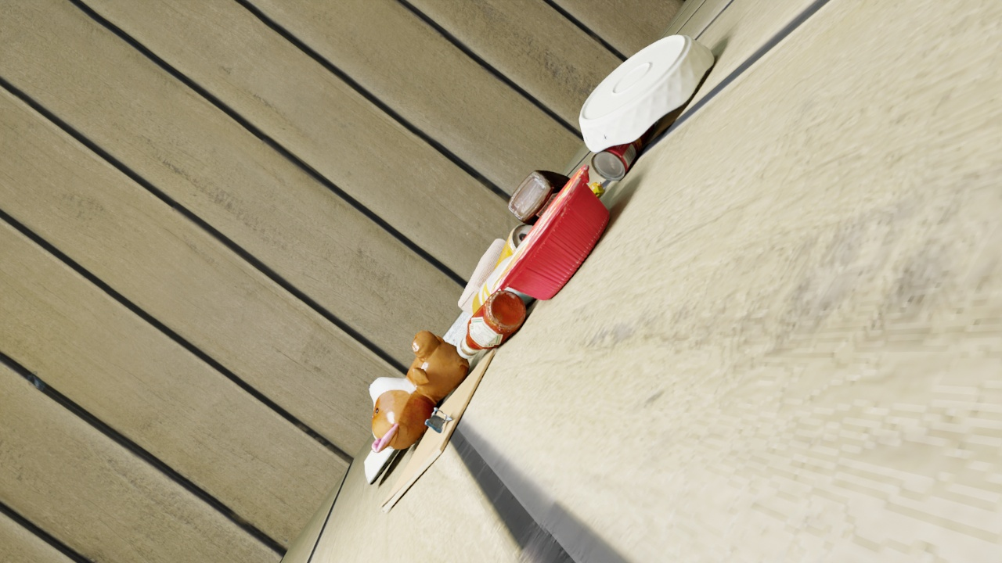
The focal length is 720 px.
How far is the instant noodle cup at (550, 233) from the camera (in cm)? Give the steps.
Edge pixels: (588, 169), (499, 288)
True span: about 18.1 cm
Span in pixels = sqrt((588 - 499)^2 + (288 - 169)^2) = 149 px
Depth = focal length * true span / span in pixels = 720 * 18.1 / 149 = 87.5 cm
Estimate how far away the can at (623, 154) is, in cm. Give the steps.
Edge pixels: (590, 164), (655, 133)
True span: about 10.3 cm
Span in pixels = sqrt((655 - 590)^2 + (164 - 133)^2) = 72 px
Depth = focal length * true span / span in pixels = 720 * 10.3 / 72 = 103.0 cm
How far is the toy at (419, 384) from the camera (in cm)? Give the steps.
Edge pixels: (450, 343), (372, 450)
True span: about 20.5 cm
Span in pixels = sqrt((450 - 372)^2 + (450 - 343)^2) = 132 px
Depth = focal length * true span / span in pixels = 720 * 20.5 / 132 = 111.8 cm
